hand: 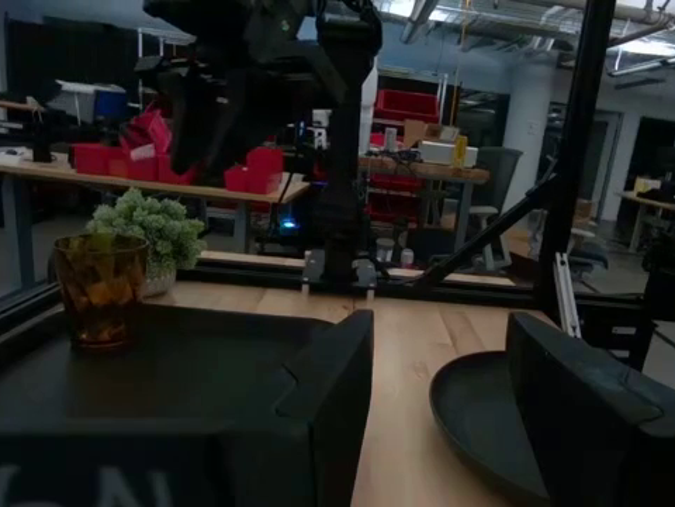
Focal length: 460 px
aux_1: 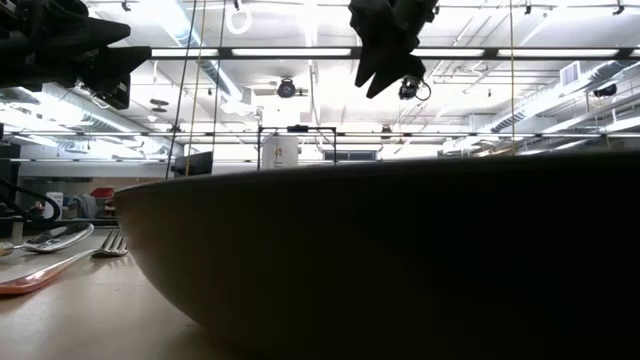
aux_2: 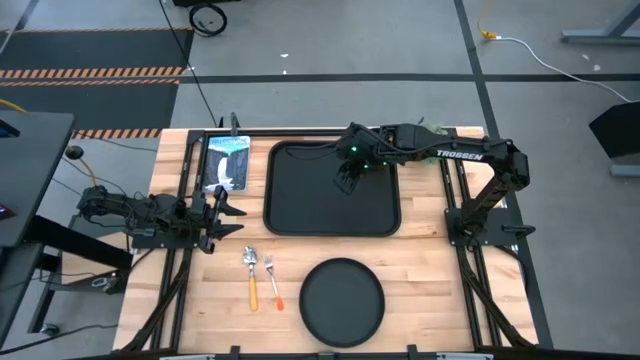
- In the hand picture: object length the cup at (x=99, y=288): 139mm
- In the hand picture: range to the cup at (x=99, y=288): 490mm
